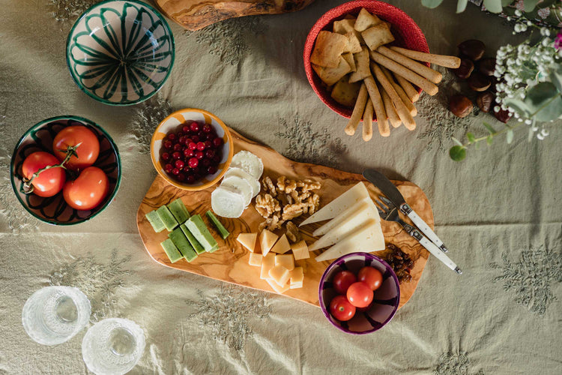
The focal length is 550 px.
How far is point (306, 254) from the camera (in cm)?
73.8
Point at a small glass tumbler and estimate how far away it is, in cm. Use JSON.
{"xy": [55, 314], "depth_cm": 75.4}
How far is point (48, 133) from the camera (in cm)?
70.5
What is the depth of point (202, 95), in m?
0.782
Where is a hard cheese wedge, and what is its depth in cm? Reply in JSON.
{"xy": [348, 226], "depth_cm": 73.0}
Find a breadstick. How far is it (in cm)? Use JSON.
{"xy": [429, 58], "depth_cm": 70.2}
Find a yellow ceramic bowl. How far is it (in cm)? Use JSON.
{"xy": [174, 127], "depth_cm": 73.5}
